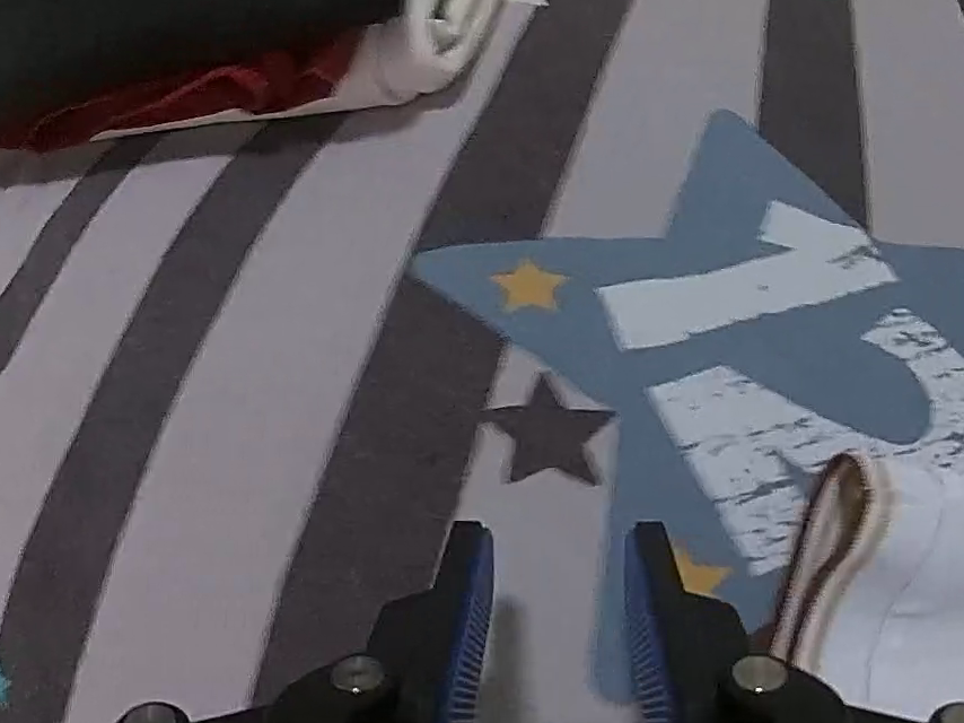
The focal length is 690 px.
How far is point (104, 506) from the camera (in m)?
0.176
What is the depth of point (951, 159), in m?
0.219
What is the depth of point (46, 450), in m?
0.189
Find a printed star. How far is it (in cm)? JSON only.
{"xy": [549, 435], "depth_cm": 17.6}
